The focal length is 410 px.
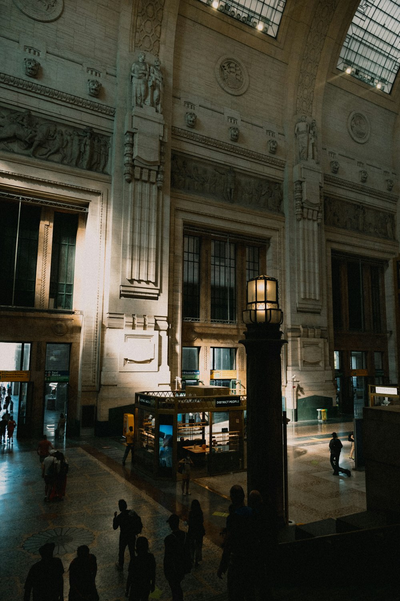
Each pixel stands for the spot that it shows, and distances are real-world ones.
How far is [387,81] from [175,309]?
2322cm

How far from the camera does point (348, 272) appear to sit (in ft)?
93.1

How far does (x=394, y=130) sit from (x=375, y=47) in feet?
18.5

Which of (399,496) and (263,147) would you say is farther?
(263,147)

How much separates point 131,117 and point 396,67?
21491 millimetres

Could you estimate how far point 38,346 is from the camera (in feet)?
56.9

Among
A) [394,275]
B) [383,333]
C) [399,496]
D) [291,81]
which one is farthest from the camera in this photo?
[383,333]

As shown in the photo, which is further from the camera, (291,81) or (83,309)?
(291,81)

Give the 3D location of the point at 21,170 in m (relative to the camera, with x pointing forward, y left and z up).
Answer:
(16.41, 7.12, 5.16)

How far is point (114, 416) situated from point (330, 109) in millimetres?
22646

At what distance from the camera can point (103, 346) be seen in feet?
56.5

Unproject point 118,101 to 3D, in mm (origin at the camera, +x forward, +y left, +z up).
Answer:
(18641, 3677, 8988)

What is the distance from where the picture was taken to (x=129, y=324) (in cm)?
1770

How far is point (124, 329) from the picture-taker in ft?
57.8

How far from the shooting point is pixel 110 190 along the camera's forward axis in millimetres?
18281

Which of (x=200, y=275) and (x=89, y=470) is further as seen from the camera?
(x=200, y=275)

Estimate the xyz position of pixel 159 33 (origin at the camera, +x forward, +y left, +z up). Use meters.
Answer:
(19.69, 1.92, 12.70)

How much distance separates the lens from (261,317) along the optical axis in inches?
259

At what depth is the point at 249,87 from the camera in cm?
2298

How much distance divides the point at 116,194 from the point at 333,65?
1722 centimetres

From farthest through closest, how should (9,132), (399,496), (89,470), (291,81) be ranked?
(291,81) > (9,132) > (89,470) > (399,496)

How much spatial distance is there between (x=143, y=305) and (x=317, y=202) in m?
12.5

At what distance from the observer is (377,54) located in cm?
2761
